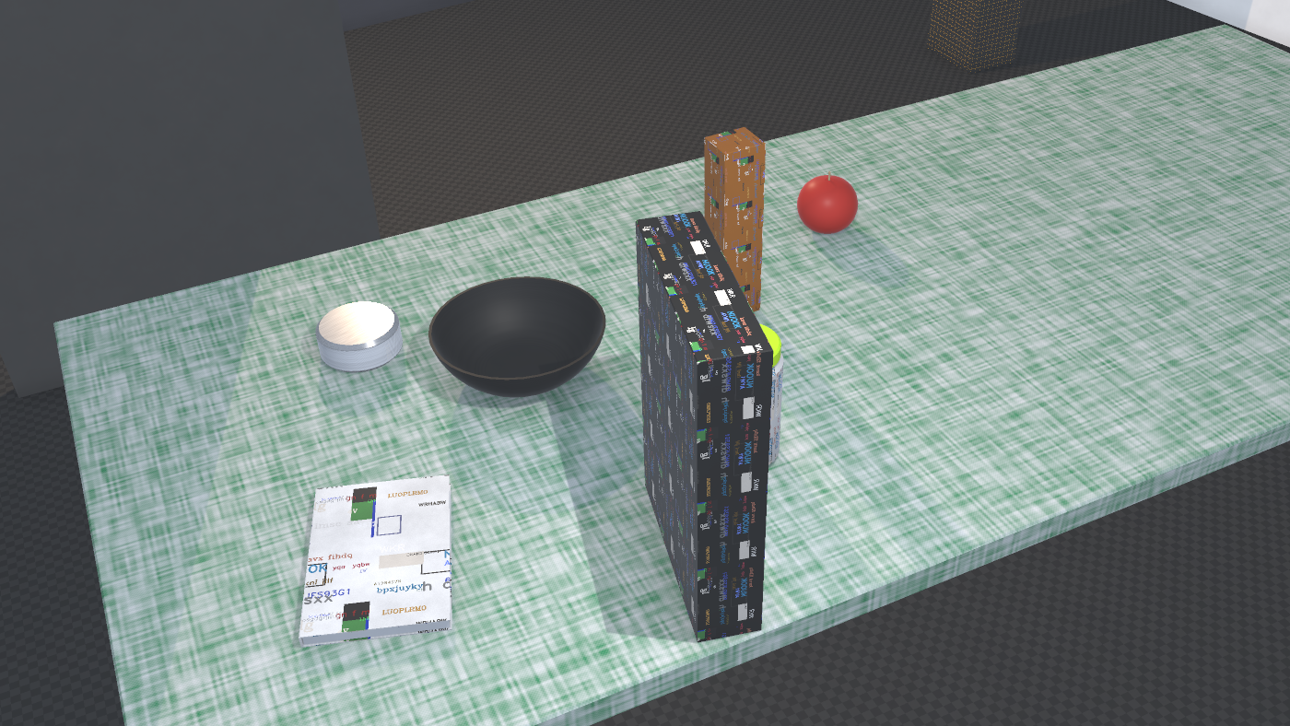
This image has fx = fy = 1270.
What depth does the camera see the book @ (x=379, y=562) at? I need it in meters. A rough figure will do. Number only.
1.1
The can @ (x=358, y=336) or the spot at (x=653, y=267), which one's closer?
spot at (x=653, y=267)
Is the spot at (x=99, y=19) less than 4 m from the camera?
yep
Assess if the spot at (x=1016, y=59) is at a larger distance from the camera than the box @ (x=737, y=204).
yep
